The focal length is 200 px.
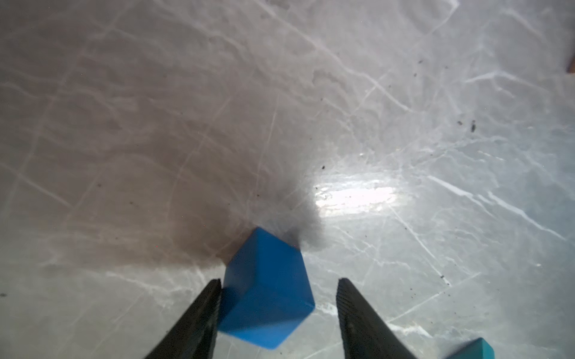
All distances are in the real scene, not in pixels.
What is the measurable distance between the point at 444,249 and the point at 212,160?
142mm

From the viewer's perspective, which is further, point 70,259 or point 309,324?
point 309,324

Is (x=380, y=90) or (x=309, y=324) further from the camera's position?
(x=309, y=324)

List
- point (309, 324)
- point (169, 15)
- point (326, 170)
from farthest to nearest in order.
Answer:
point (309, 324)
point (326, 170)
point (169, 15)

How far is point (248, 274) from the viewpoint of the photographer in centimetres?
8.1

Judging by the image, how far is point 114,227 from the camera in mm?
91

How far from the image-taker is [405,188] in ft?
0.335

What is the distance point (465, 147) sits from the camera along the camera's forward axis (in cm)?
9.8

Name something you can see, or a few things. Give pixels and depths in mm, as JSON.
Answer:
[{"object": "dark-blue cube", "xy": [267, 289], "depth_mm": 75}]

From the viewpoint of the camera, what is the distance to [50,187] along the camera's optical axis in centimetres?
8.1

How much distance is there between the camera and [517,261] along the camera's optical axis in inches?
5.31

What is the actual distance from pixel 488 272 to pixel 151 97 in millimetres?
216

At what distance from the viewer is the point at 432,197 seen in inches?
4.19

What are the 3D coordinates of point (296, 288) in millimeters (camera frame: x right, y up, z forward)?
(7, -44, 83)

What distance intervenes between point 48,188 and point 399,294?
0.632 ft

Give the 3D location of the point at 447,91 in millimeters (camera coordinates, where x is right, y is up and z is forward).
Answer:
(72, 34, 86)

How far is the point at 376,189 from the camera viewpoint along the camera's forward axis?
3.95 inches

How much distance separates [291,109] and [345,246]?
75mm
